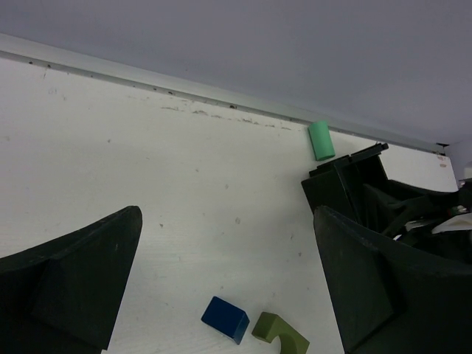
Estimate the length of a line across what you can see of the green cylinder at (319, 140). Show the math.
Physical size ≈ 3.2 cm
Endpoints: (311, 143), (330, 138)
Apparent size = √((330 - 311)² + (143 - 138)²) = 20 px
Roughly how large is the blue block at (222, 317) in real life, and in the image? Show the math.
Physical size ≈ 5.0 cm
Endpoints: (206, 309), (245, 330)
Apparent size = √((245 - 206)² + (330 - 309)²) = 44 px
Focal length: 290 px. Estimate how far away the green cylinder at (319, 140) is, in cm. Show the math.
Distance from the camera = focal length · physical size / apparent size = 290 · 3.2 / 20 = 46.4 cm
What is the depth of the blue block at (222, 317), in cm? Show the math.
Distance from the camera = focal length · physical size / apparent size = 290 · 5.0 / 44 = 33.0 cm
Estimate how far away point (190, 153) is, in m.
0.36
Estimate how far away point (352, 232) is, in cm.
10.4
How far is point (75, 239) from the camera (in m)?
0.10
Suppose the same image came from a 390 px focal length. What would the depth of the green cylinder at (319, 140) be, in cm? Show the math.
Distance from the camera = focal length · physical size / apparent size = 390 · 3.2 / 20 = 62.4 cm
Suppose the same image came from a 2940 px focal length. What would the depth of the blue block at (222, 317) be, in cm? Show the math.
Distance from the camera = focal length · physical size / apparent size = 2940 · 5.0 / 44 = 334.1 cm
